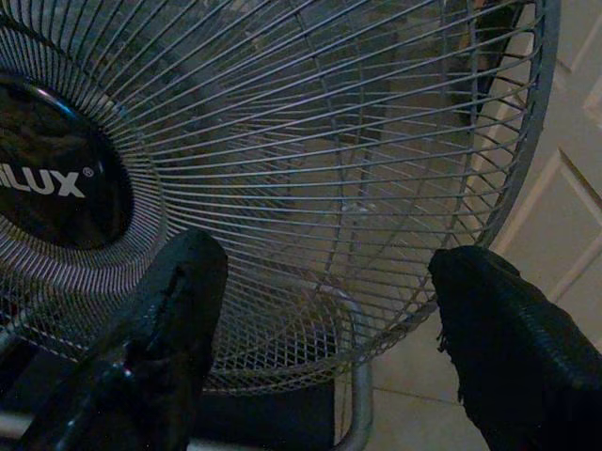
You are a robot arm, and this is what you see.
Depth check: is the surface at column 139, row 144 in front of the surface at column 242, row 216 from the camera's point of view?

Yes

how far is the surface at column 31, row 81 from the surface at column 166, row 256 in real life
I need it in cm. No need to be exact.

Straight line: 13 centimeters.

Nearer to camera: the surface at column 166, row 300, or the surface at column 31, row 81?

The surface at column 166, row 300 is closer.

